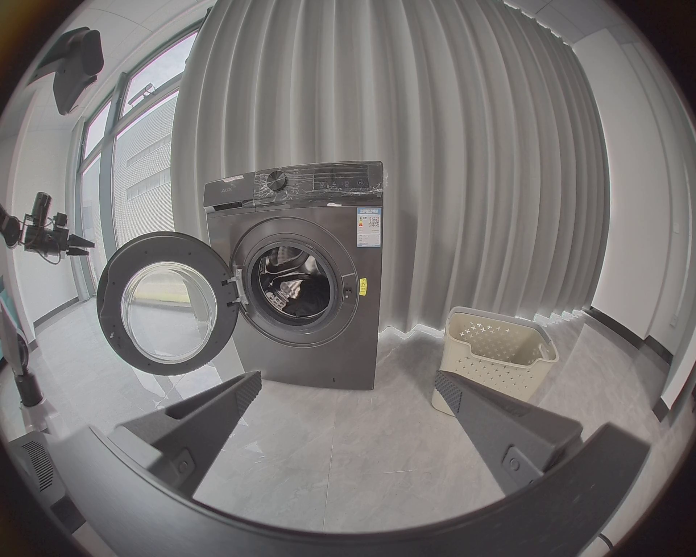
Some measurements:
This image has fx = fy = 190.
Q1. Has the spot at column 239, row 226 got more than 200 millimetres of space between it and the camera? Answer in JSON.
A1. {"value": true}

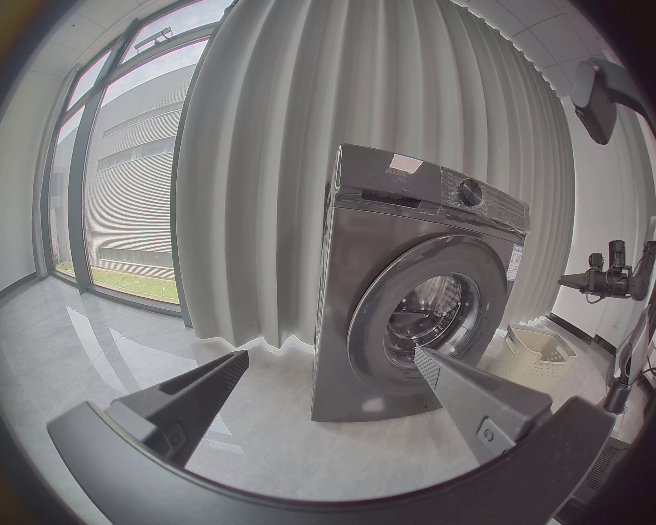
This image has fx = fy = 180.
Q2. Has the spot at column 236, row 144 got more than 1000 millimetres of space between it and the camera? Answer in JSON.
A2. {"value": false}

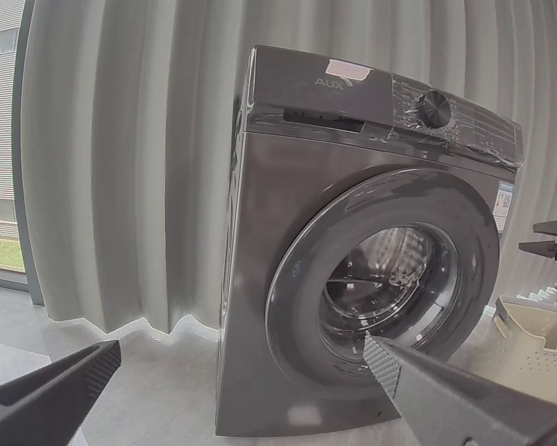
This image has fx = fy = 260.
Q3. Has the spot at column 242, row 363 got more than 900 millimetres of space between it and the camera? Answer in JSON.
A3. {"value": false}

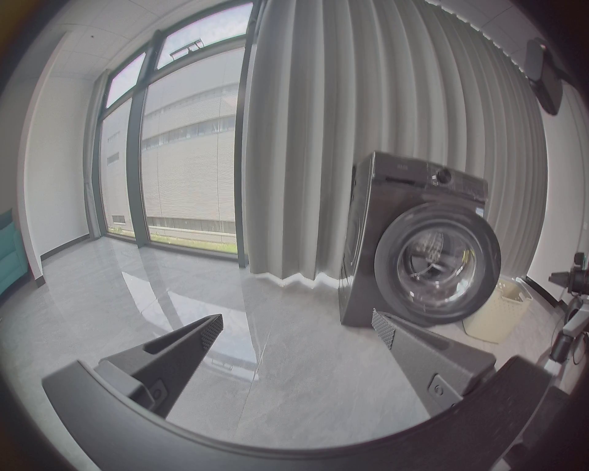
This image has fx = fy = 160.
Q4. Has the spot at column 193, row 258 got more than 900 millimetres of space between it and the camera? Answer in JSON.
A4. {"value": true}

